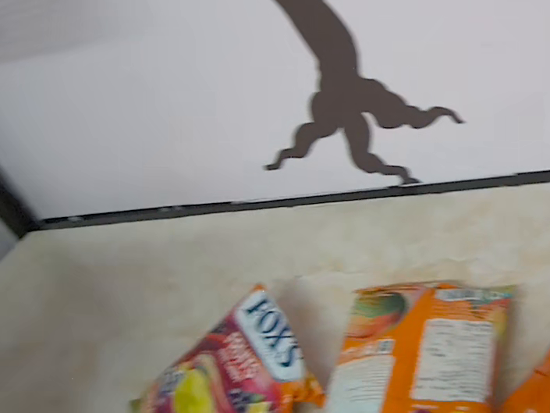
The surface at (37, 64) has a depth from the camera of 726 millimetres.
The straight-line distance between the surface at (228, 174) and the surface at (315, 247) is 198 millimetres.
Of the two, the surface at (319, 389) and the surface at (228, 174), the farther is the surface at (228, 174).
